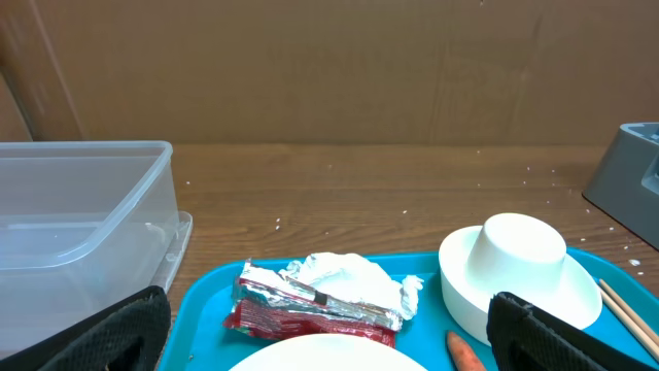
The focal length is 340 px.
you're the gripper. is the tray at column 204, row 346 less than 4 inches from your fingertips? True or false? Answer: false
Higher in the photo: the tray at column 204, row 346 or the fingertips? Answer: the fingertips
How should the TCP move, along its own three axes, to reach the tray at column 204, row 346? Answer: 3.9 inches left, then 6.2 inches down, then 4.3 inches forward
